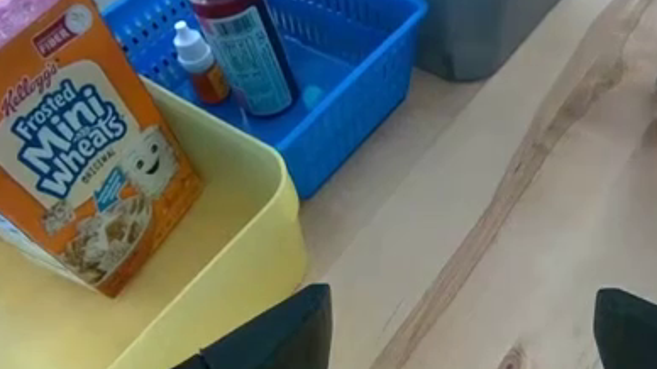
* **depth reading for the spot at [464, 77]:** 30cm
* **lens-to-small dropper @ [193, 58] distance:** 31cm
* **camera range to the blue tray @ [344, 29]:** 31cm
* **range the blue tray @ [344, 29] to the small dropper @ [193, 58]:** 8cm
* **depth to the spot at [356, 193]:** 28cm
